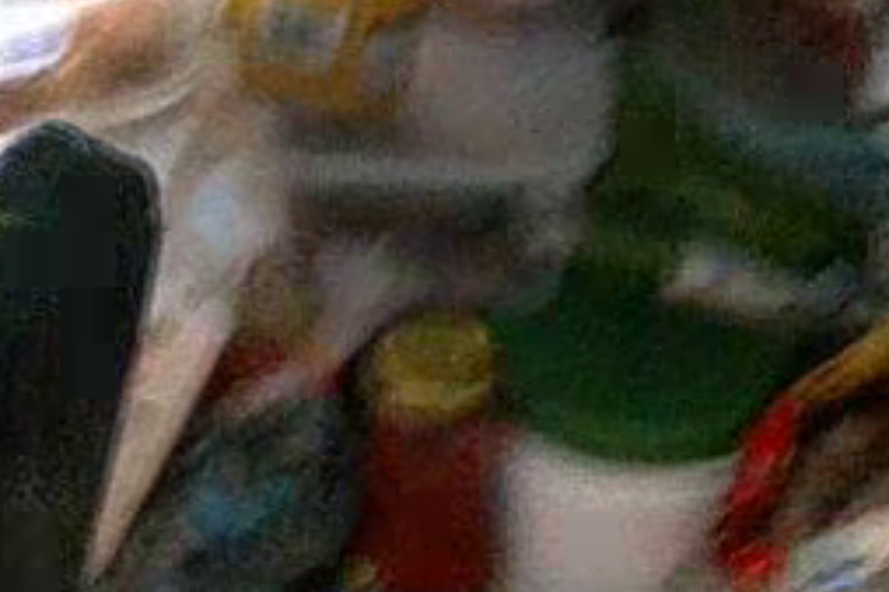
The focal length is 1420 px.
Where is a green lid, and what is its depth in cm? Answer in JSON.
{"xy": [621, 380], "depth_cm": 44.4}
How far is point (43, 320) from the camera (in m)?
0.08
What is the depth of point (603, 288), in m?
0.46
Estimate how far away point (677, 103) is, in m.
0.49
